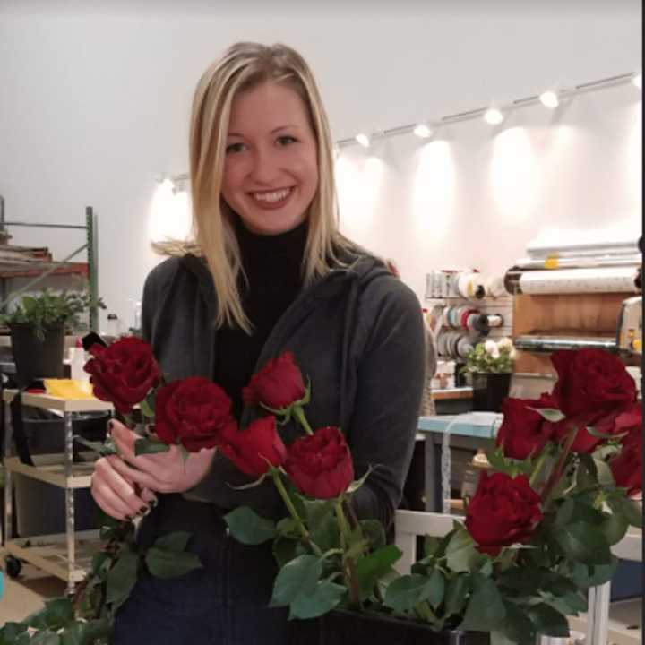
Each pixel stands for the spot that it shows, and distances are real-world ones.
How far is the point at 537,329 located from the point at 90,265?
3.85 m

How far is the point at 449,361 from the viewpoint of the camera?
252 inches

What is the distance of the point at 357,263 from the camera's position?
1.07 metres

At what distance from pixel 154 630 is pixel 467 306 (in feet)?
17.6

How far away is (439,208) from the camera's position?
257 inches

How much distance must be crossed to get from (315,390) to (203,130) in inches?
11.4

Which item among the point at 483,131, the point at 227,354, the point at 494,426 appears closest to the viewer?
the point at 494,426

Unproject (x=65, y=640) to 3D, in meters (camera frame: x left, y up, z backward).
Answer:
(0.23, -0.29, -0.91)

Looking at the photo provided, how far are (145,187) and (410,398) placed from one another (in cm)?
838

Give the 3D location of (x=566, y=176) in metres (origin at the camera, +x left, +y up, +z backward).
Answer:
(-1.40, 0.84, -5.73)

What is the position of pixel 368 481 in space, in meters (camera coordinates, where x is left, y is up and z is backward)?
(-0.05, -0.16, -0.98)

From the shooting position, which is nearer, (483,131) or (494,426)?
(494,426)

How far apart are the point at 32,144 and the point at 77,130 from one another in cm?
65

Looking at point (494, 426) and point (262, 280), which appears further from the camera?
point (262, 280)

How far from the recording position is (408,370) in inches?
39.8

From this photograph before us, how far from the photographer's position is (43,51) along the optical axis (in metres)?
9.84

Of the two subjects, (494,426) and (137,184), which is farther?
(137,184)

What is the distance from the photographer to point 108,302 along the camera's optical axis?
9117 millimetres

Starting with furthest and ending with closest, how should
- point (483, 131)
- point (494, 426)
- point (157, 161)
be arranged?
point (157, 161), point (483, 131), point (494, 426)

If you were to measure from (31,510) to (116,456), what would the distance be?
444 cm

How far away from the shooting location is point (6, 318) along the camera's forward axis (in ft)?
13.9

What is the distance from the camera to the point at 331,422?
104cm

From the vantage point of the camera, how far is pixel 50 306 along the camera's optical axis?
14.0 feet
